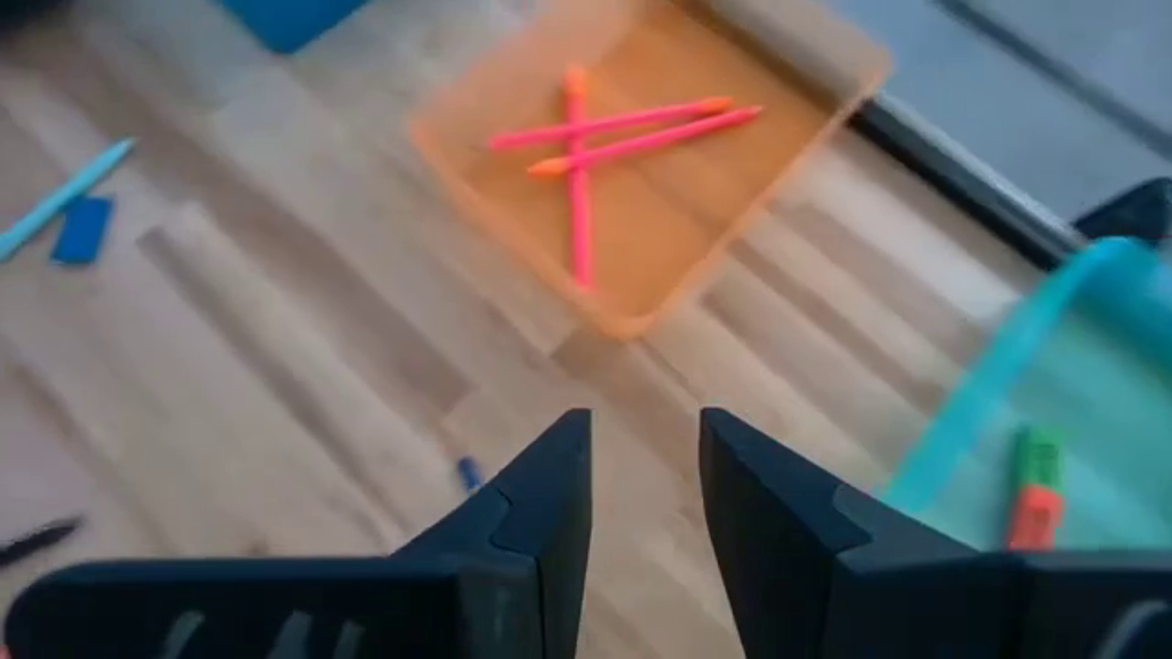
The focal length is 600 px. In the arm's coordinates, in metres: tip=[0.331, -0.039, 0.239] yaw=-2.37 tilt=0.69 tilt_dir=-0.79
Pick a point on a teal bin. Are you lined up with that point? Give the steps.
Teal bin: at (1068, 376)
Where the gripper would land if it went straight down: (618, 502)
Offset right in the image ≈ 0.294 m
Offset up in the image ≈ 0.080 m
Image right, in the arm's axes = (cos(yaw), sin(yaw)) = (cos(-2.37), sin(-2.37)) = (-0.717, -0.697)
Image up, in the arm's axes = (-sin(yaw), cos(yaw)) = (0.697, -0.717)
Move = offset right * image right + offset up * image up = 0.294 * (-0.717, -0.697) + 0.080 * (0.697, -0.717) = (-0.155, -0.262) m
New position = tip + move = (0.331, -0.039) + (-0.155, -0.262) = (0.176, -0.301) m
Length of the move = sqrt((-0.155)^2 + (-0.262)^2) = 0.304 m
Lined up (within 0.02 m)? 0.304 >= 0.02, so no
